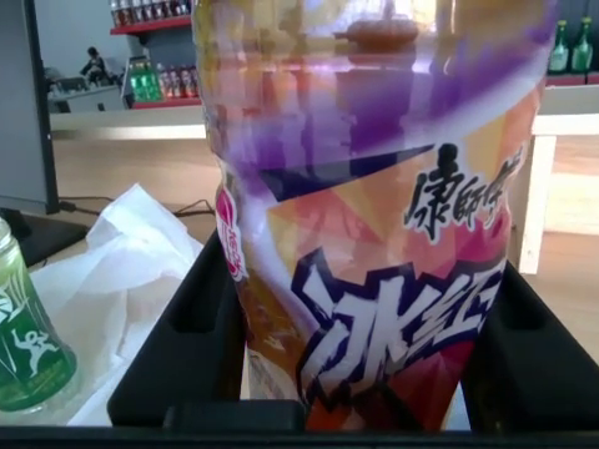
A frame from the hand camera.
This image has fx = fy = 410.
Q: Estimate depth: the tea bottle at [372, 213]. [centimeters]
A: 6.4 cm from the camera.
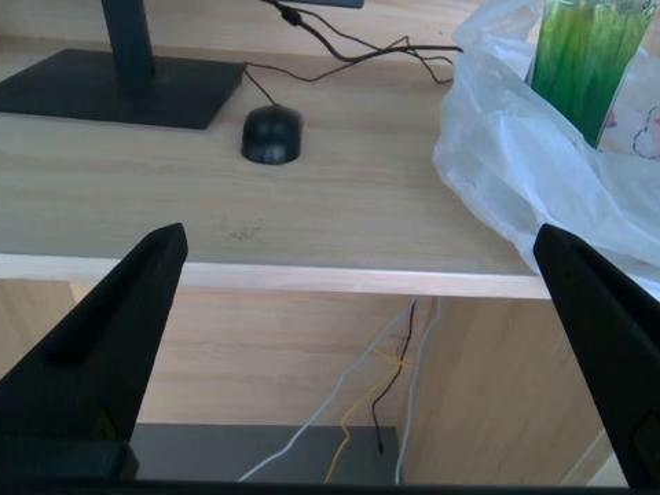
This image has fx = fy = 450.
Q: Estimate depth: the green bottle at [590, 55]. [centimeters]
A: 27.5 cm from the camera.
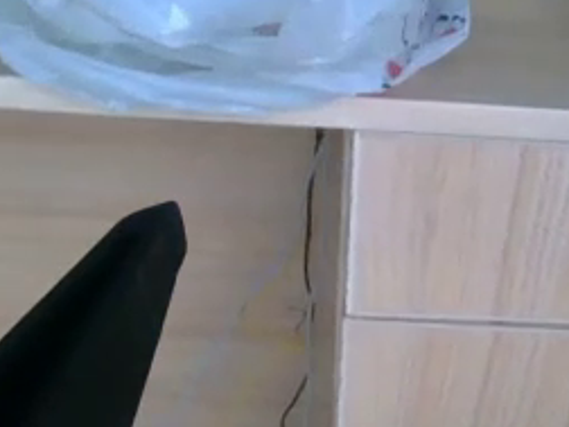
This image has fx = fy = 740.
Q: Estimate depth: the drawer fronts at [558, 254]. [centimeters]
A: 41.0 cm from the camera.
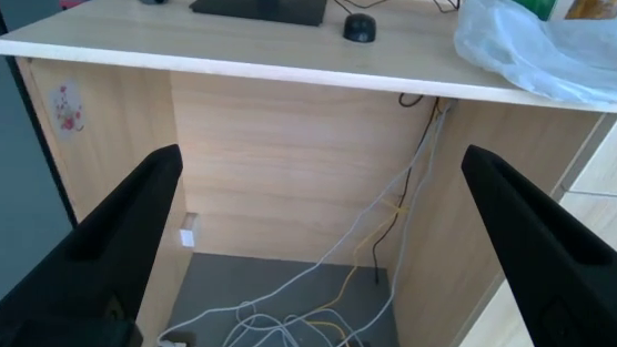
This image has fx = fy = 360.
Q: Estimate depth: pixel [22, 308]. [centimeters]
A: 6.5 cm from the camera.
